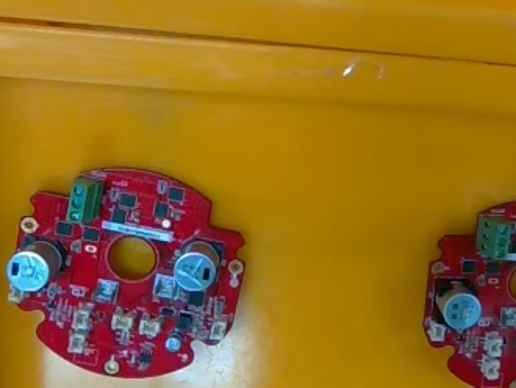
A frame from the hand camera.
How wide do my fingers need to spread to hold the boards @ (144, 316)? Answer: 9.3 cm.
Range to the boards @ (144, 316)? Answer: 25.7 cm.
